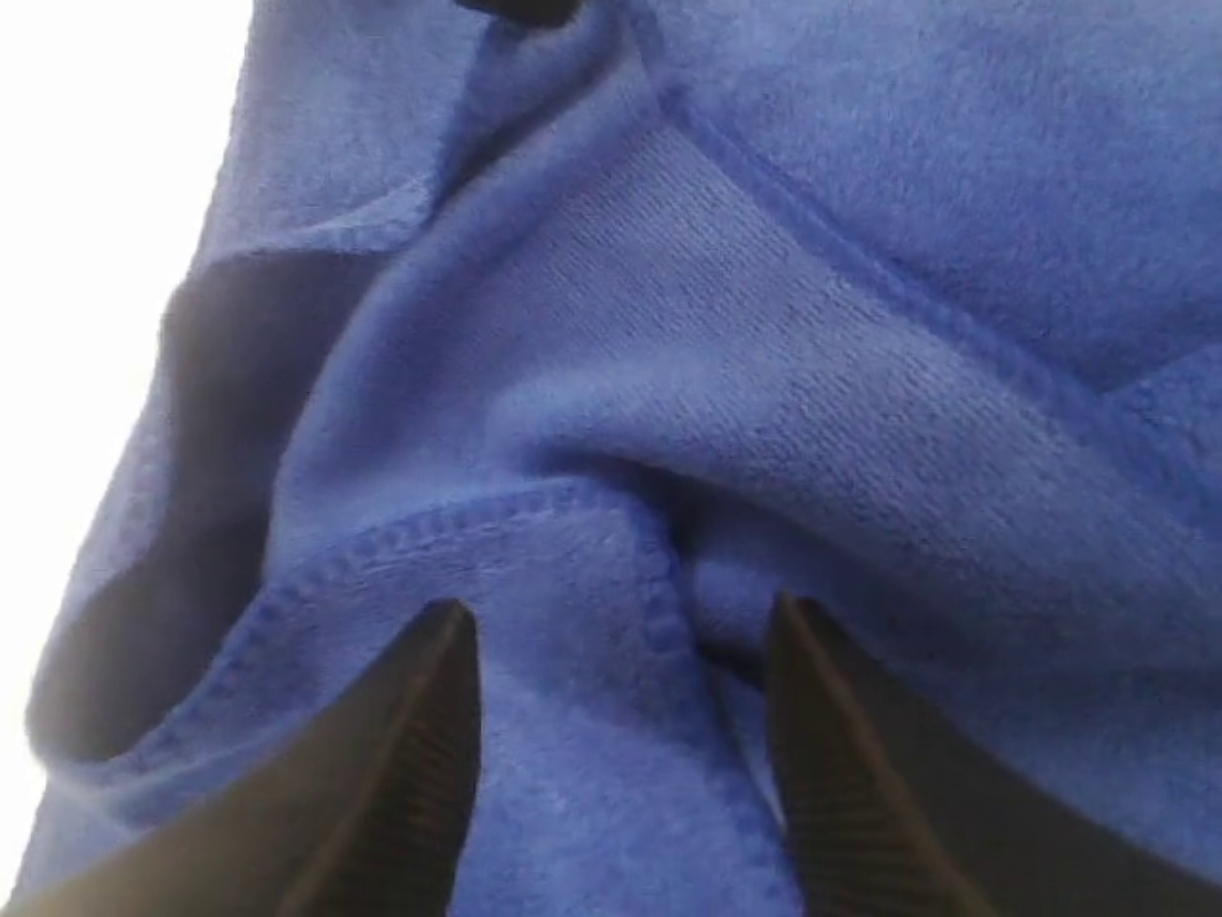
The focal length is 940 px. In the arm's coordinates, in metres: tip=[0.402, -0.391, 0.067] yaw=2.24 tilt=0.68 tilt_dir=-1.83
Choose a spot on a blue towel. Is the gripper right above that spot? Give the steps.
Blue towel: at (634, 319)
Where the gripper would land: (676, 655)
Offset right in the image ≈ -0.006 m
Offset up in the image ≈ 0.051 m
Image right, in the arm's axes = (cos(yaw), sin(yaw)) = (cos(2.24), sin(2.24)) = (-0.620, 0.784)
Image up, in the arm's axes = (-sin(yaw), cos(yaw)) = (-0.784, -0.620)
Move = offset right * image right + offset up * image up = -0.006 * (-0.620, 0.784) + 0.051 * (-0.784, -0.620) = (-0.036, -0.036) m
Goal = tip + move = (0.402, -0.391) + (-0.036, -0.036) = (0.366, -0.427) m
Distance to move = sqrt((-0.036)^2 + (-0.036)^2) = 0.051 m
Lined up (within 0.02 m)? 0.051 >= 0.02, so no
